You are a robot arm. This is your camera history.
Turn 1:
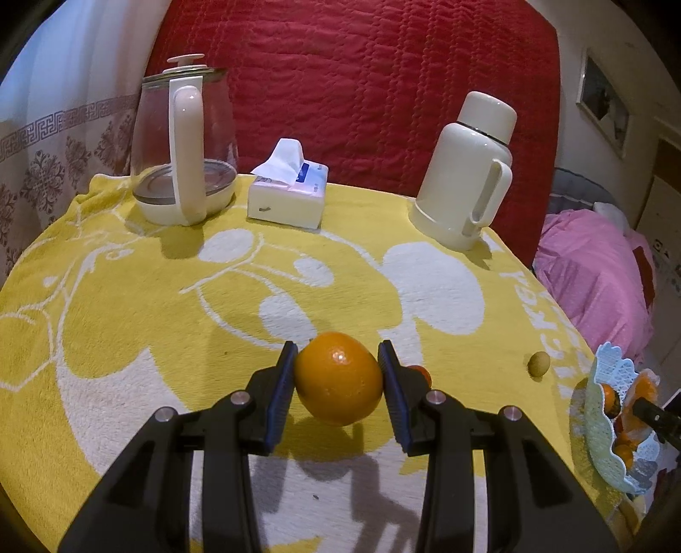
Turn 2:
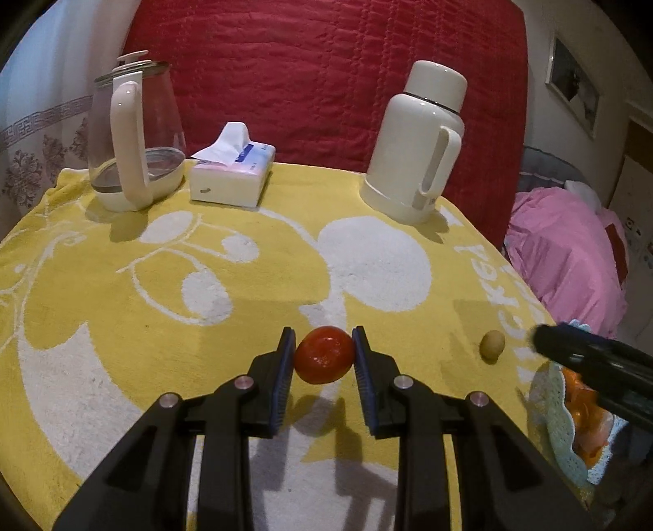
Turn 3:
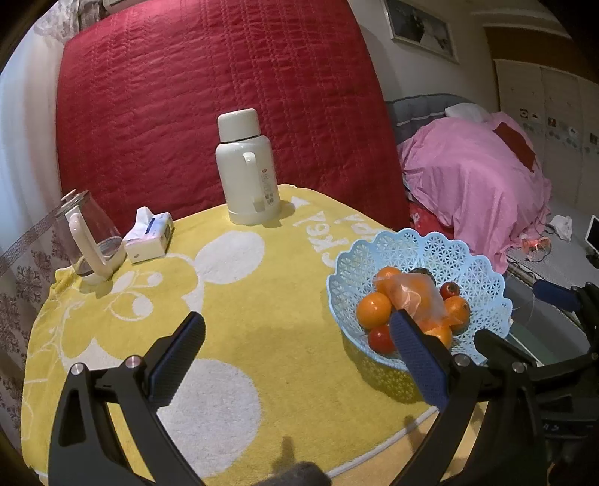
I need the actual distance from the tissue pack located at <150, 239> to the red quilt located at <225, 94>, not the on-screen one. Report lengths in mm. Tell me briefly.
The distance is about 776 millimetres.
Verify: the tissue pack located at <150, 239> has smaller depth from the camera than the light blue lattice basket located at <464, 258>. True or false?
false
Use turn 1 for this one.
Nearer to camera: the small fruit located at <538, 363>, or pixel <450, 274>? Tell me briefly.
Looks like the small fruit located at <538, 363>.
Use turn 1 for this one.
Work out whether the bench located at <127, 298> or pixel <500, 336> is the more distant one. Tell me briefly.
pixel <500, 336>
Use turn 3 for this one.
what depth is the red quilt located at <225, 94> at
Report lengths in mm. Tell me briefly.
It's about 814 millimetres away.
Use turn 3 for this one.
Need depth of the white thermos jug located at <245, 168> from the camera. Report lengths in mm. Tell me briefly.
I'd say 423 millimetres.
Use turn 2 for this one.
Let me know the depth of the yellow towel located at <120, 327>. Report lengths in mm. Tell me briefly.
That's 142 millimetres.
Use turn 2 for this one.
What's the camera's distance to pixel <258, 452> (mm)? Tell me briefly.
Somewhere near 113 millimetres.
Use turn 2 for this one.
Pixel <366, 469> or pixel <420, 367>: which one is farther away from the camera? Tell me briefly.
Farther: pixel <420, 367>
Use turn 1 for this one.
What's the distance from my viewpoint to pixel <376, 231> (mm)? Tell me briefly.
350 millimetres.
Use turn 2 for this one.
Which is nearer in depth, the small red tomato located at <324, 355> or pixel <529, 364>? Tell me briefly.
The small red tomato located at <324, 355> is closest.
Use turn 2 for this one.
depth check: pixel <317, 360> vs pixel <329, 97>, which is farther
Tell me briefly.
Pixel <329, 97> lies farther out.
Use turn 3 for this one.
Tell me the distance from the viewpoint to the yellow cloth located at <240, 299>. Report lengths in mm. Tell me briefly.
I'd say 308 millimetres.
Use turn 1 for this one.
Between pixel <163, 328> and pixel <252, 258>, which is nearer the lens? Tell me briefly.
It's pixel <163, 328>.
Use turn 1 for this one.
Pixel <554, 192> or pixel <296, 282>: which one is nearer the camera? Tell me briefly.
Closer: pixel <296, 282>
